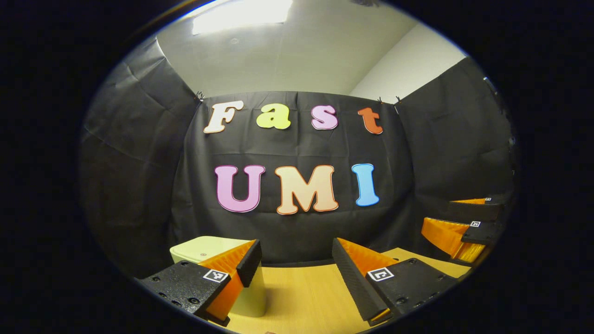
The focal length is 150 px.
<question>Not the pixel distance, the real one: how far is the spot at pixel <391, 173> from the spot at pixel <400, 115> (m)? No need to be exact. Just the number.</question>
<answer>0.54</answer>
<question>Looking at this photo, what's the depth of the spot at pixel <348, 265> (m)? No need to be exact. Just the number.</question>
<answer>0.09</answer>
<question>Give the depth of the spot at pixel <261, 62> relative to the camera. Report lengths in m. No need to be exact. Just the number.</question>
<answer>1.46</answer>
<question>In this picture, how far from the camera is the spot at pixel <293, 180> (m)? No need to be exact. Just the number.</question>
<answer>0.78</answer>
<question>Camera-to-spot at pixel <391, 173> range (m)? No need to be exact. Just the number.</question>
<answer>0.78</answer>
